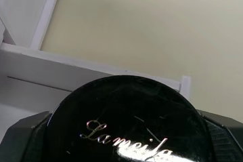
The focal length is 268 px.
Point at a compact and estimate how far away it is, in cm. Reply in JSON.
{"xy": [127, 156], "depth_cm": 7.4}
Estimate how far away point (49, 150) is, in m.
0.077
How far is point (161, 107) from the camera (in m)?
0.081
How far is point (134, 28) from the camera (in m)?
0.220
